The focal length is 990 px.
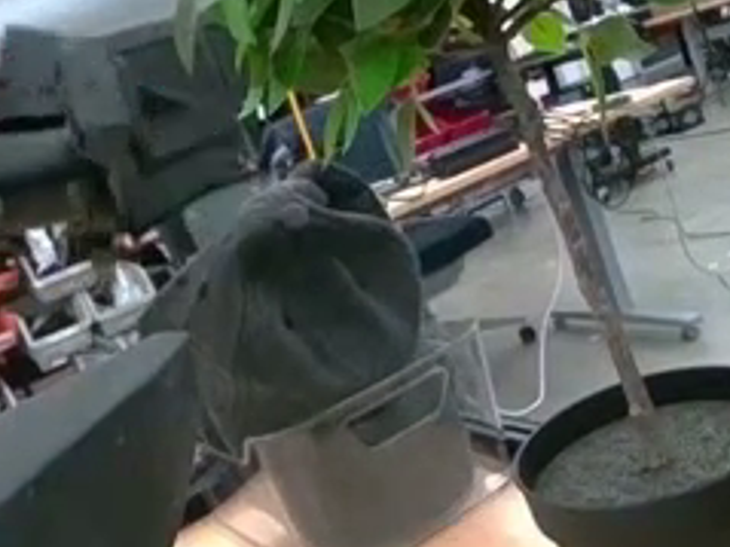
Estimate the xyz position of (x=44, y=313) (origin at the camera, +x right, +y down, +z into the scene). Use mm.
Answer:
(-812, 97, 2564)

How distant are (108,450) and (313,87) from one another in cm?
30.0

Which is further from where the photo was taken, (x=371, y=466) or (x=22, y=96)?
(x=371, y=466)

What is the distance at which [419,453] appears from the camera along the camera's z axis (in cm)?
65.0

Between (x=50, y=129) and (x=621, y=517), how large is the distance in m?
0.348

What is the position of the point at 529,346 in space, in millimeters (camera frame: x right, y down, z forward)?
(655, 284, 3891)

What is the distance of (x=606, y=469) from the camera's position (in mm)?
426

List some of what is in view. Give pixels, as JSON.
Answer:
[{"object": "clear stand", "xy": [346, 469]}]

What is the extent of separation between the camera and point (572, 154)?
3362 millimetres

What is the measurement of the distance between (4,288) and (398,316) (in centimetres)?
209.6

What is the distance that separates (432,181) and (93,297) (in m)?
1.061

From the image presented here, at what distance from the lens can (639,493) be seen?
1.309ft

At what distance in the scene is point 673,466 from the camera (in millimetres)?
409

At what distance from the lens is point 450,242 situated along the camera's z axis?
3.634 metres

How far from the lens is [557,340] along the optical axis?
3840 millimetres

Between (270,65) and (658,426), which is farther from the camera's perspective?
(658,426)

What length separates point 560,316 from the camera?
390.1cm
